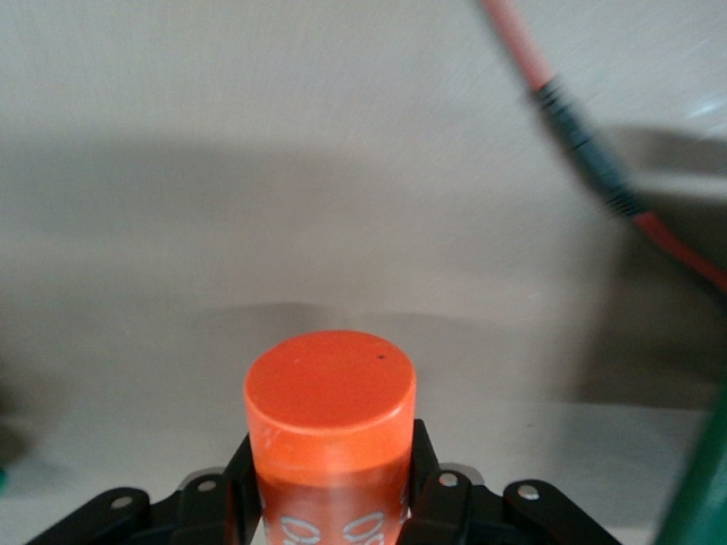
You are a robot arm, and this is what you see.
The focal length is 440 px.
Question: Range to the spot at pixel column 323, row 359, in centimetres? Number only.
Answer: 12.7

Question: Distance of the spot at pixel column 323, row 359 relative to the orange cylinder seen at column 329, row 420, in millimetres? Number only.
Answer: 26

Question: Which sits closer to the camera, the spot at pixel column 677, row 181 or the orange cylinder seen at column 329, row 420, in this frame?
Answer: orange cylinder seen at column 329, row 420

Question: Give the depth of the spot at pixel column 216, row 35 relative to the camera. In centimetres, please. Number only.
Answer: 13.7

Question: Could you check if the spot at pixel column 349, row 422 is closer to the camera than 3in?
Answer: nope

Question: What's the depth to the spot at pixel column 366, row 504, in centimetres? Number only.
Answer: 11.2

